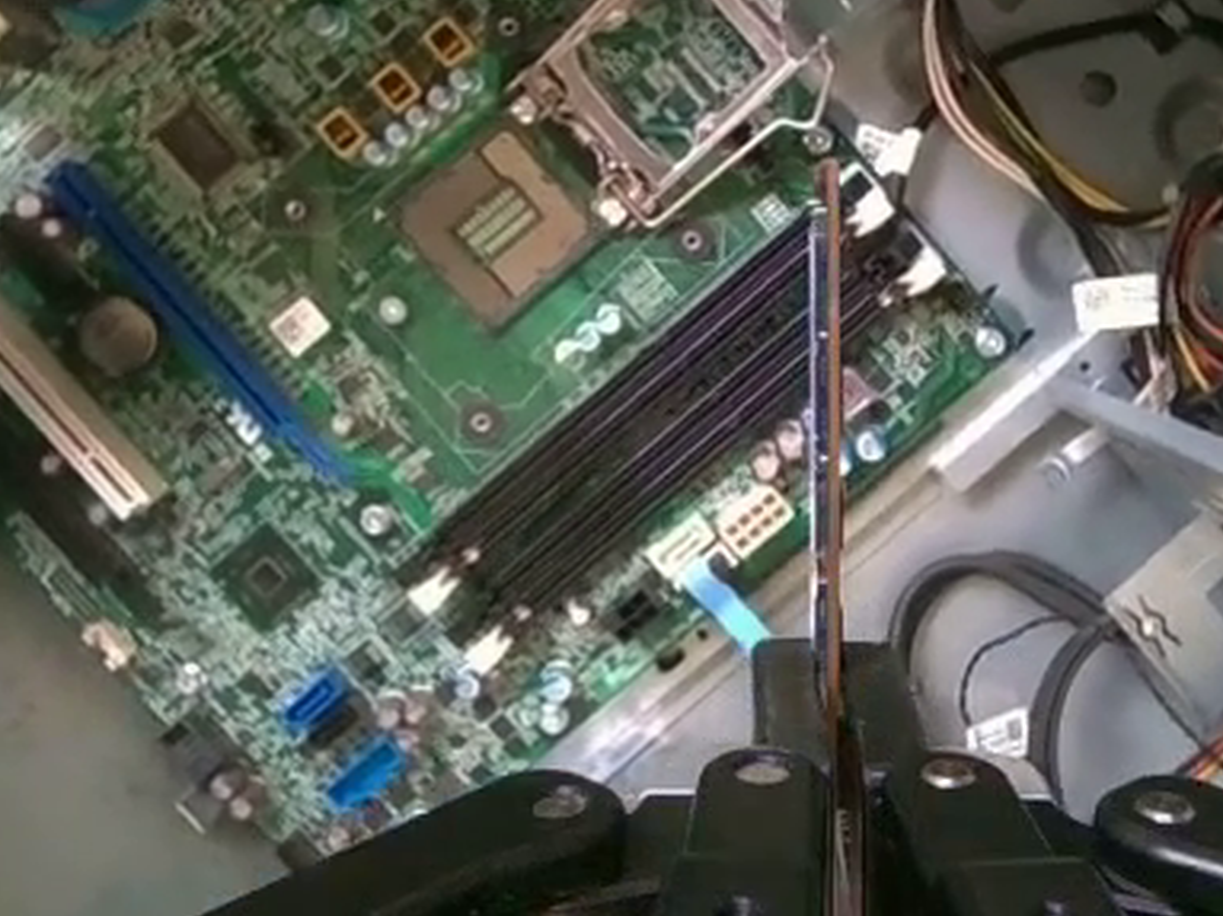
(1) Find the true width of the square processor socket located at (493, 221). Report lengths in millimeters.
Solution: It's about 40 millimeters across.
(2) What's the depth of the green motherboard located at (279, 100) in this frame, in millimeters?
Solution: It's roughly 334 millimeters from the lens.
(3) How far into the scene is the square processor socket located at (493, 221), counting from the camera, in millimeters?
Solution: Roughly 337 millimeters.
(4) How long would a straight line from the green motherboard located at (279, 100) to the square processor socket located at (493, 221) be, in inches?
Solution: Roughly 2.6 inches in a straight line.
